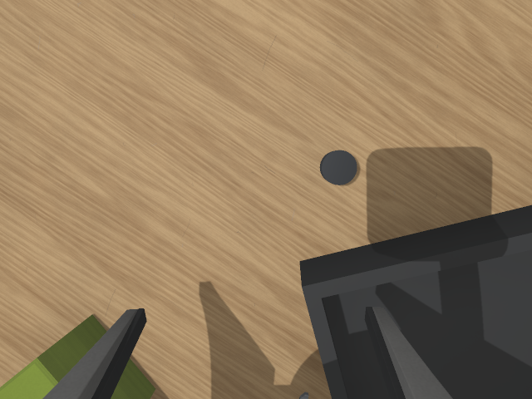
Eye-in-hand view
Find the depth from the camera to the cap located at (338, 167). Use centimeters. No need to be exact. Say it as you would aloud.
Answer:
sixteen centimetres
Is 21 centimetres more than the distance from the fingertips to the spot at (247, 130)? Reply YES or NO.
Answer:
YES
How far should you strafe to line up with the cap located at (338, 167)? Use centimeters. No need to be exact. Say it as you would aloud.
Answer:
four centimetres to the right
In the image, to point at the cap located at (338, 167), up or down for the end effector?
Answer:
up
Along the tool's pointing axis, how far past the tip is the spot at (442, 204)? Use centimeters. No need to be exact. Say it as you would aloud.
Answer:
five centimetres
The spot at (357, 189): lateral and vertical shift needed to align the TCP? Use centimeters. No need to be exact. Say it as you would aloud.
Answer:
five centimetres to the right and three centimetres up
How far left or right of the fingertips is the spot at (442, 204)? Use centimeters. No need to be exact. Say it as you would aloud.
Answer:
nine centimetres to the right
